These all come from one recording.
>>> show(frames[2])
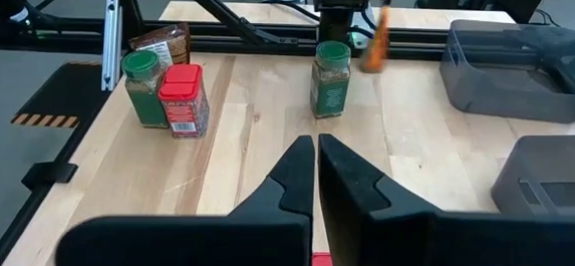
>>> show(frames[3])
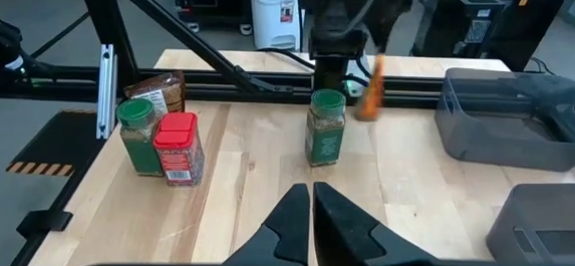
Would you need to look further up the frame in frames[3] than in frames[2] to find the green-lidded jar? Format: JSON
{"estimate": "no"}
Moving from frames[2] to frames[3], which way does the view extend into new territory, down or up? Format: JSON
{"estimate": "up"}
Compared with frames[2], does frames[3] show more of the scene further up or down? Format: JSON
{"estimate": "up"}
